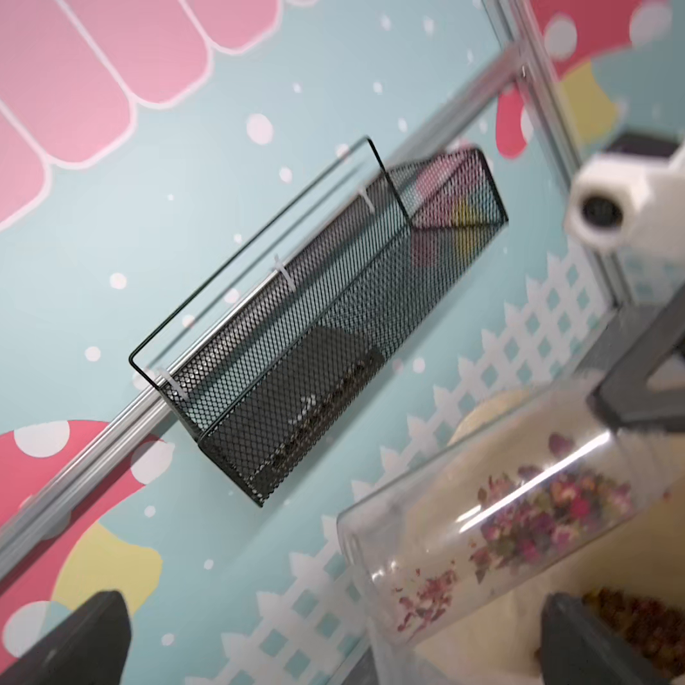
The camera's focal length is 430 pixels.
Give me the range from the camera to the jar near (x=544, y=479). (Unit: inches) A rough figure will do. Depth: 6 in.
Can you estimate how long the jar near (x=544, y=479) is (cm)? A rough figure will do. 11 cm or so.
